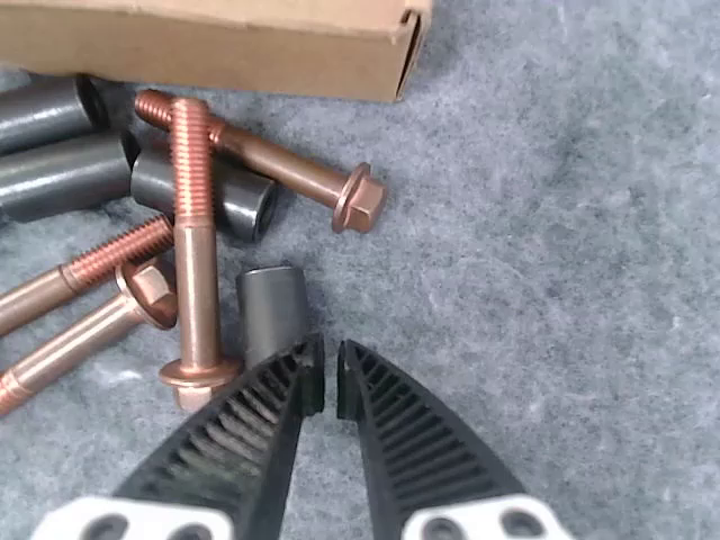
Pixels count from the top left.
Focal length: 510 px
Q: From the camera's point of view, is pixel (417, 492) or pixel (270, 156) farther away?
A: Probably pixel (270, 156).
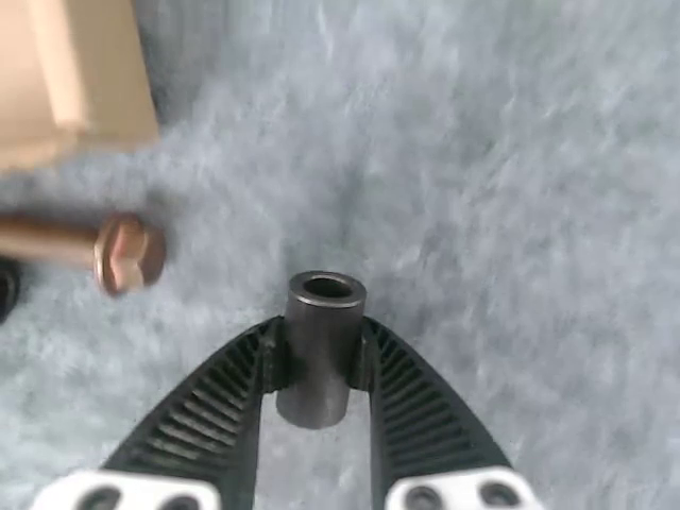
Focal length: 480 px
Q: From the camera's point of view, is pixel (411, 378) or pixel (386, 468) farther away?
A: Probably pixel (411, 378).
